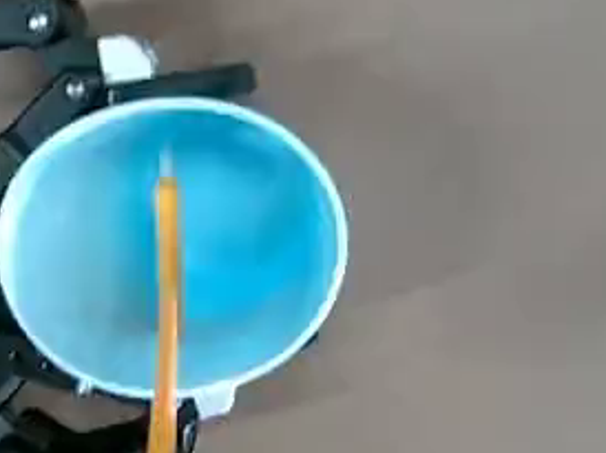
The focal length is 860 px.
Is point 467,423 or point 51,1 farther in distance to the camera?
point 467,423

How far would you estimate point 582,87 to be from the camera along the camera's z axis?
265 mm

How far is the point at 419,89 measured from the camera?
268 mm

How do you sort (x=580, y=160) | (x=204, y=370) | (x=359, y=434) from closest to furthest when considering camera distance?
(x=204, y=370) < (x=580, y=160) < (x=359, y=434)

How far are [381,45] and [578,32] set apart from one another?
5.8cm

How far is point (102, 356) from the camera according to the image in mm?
202

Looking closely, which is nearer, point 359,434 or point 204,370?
point 204,370

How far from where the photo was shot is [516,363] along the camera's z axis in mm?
281

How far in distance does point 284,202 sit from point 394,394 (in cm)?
11.4

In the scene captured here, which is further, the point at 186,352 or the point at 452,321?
the point at 452,321

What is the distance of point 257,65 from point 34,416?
0.126 meters

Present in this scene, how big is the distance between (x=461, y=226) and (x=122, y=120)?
12.5 cm

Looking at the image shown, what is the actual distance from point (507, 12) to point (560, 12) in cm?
1.5

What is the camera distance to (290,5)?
0.266 m

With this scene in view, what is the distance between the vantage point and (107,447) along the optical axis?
231 millimetres

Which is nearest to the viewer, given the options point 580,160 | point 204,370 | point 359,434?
point 204,370

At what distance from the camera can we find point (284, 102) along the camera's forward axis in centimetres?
27.1

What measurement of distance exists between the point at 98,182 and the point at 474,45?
0.126m

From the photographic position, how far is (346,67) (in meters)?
0.268

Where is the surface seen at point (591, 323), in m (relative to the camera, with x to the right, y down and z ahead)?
(0.089, 0.030, 0.278)

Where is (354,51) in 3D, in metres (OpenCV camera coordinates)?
(0.016, -0.054, 0.267)

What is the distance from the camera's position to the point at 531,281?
0.276 m

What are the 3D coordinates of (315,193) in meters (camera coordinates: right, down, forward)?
(0.002, -0.007, 0.189)
